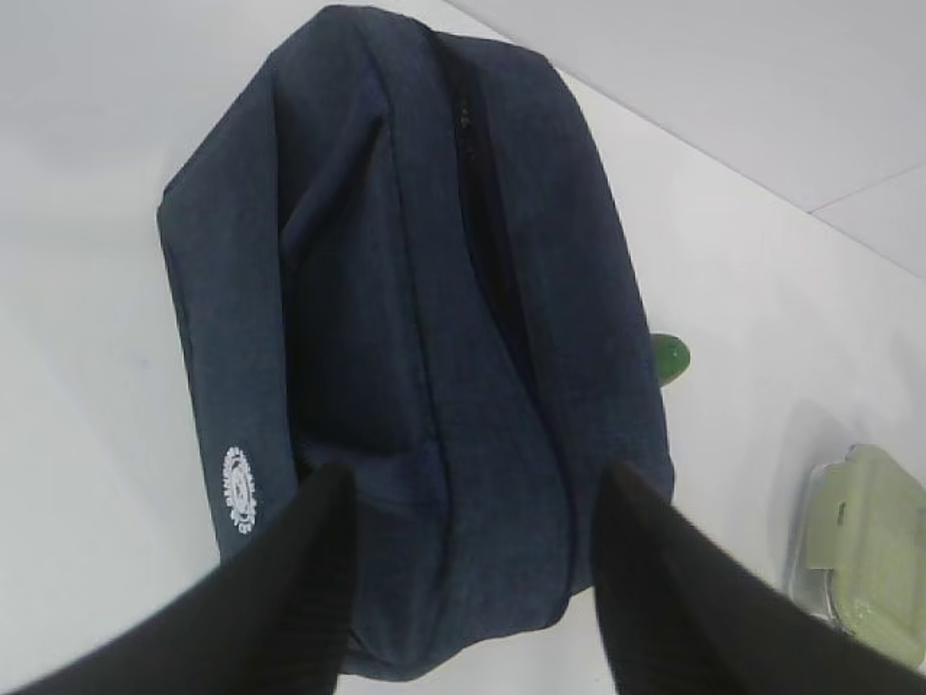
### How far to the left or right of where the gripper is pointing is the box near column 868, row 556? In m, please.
0.24 to the right

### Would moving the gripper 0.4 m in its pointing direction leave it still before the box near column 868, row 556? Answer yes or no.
no

